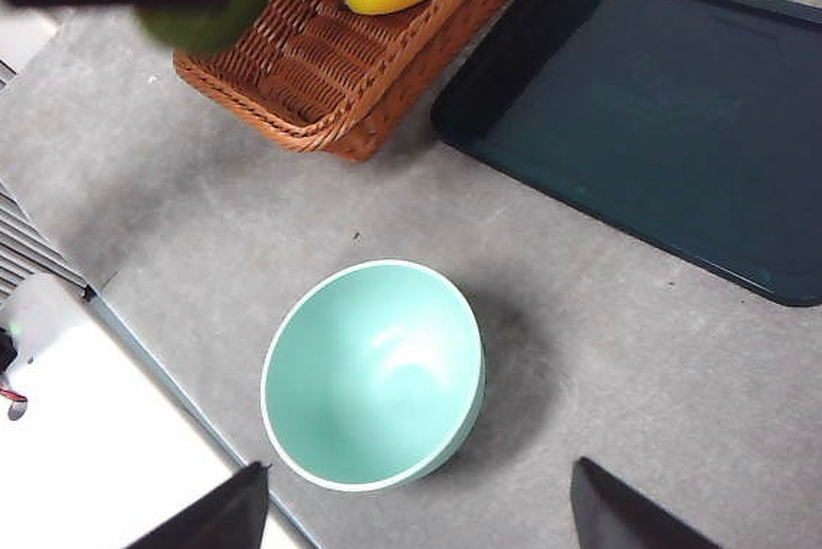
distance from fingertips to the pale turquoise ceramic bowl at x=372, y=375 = 10.0 inches
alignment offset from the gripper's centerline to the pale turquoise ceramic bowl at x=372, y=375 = 1.1 inches to the left; 3.6 inches down
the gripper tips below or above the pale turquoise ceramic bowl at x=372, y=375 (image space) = below
